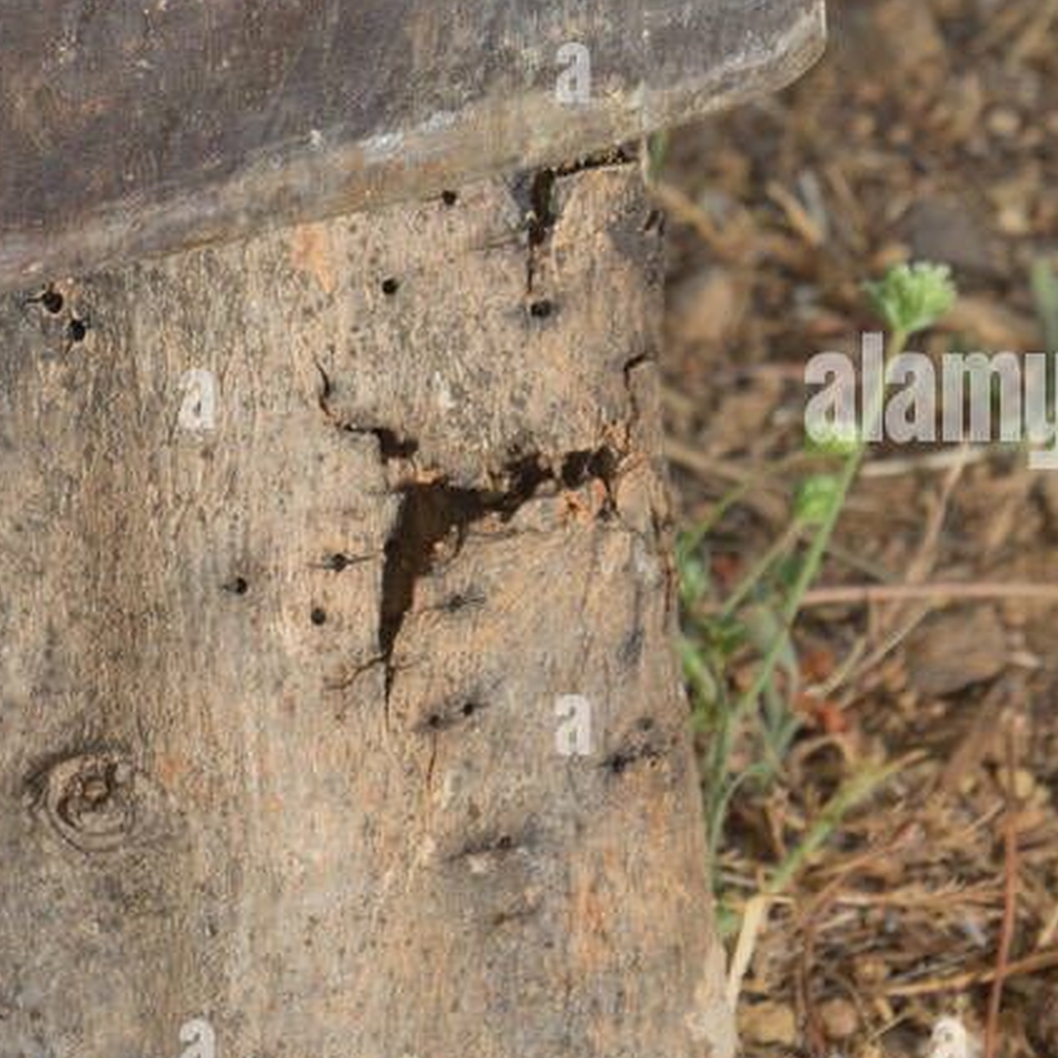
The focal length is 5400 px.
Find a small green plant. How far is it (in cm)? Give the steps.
Pixel: (770, 607)
Endpoints: (713, 858), (908, 259)
Size in pixels = √((908 − 713)² + (858 − 259)²) = 630 px
Physical size ≈ 6.0 cm
Depth = focal length × physical size / size in pixels = 5400 × 6.0 / 630 = 51.4 cm
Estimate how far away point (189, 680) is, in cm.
45.5
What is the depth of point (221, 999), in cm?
46.2
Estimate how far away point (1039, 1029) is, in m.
0.50
